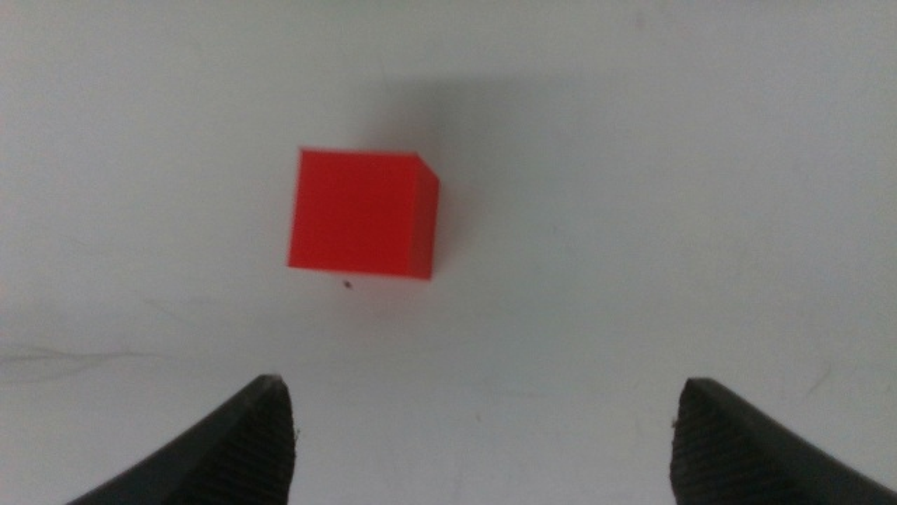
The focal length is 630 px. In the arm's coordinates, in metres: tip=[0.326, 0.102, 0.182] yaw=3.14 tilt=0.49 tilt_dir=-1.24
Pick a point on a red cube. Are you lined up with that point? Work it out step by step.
Red cube: at (366, 191)
Where the gripper would land: (530, 363)
Gap right in the image ≈ -0.062 m
Gap up in the image ≈ 0.070 m
Image right, in the arm's axes = (cos(yaw), sin(yaw)) = (cos(3.14), sin(3.14)) = (-1.000, 0.002)
Image up, in the arm's axes = (-sin(yaw), cos(yaw)) = (-0.002, -1.000)
Move = gap right · image right + gap up · image up = -0.062 · (-1.000, 0.002) + 0.070 · (-0.002, -1.000) = (0.062, -0.070) m
New position = tip + move = (0.326, 0.102) + (0.062, -0.070) = (0.388, 0.032) m
Distance to move = √(0.062² + (-0.070)²) = 0.094 m
Lined up (within 0.02 m)? 0.094 ≥ 0.02, so no
